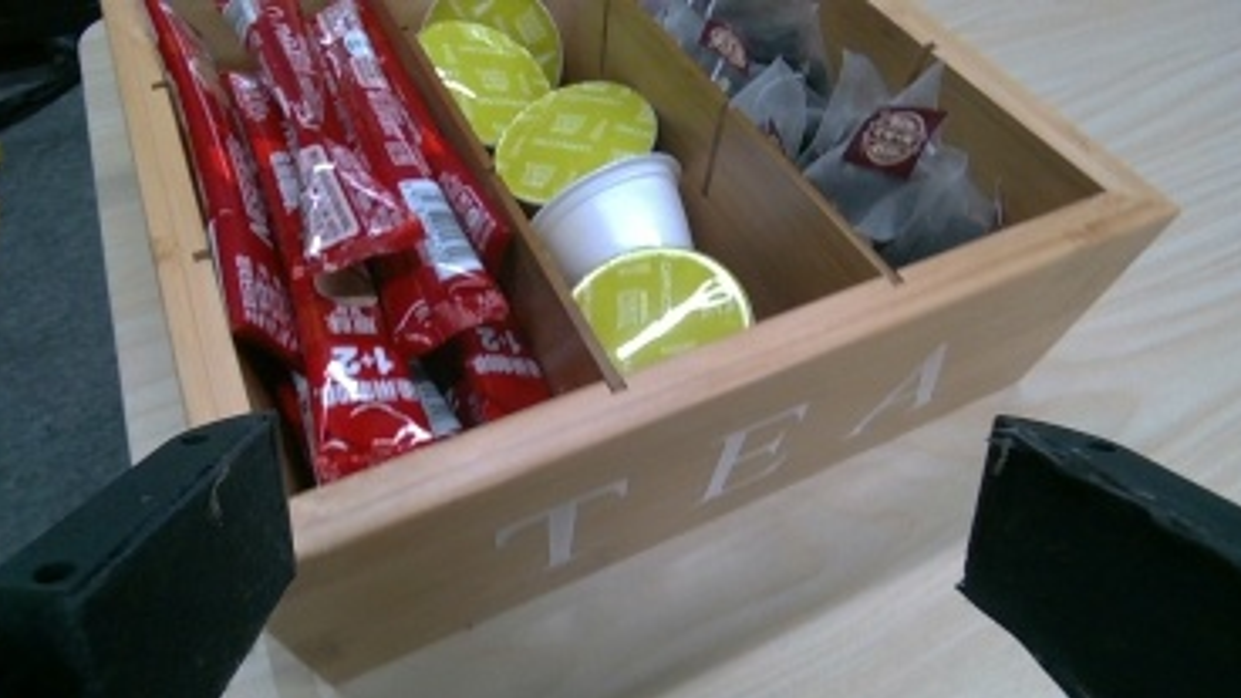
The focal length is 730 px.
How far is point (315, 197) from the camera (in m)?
0.16
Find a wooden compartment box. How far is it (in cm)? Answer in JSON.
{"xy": [521, 504], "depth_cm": 14.7}
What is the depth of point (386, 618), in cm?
16.4
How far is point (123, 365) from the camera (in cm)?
23.9
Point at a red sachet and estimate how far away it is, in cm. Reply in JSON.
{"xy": [237, 227], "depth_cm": 16.6}
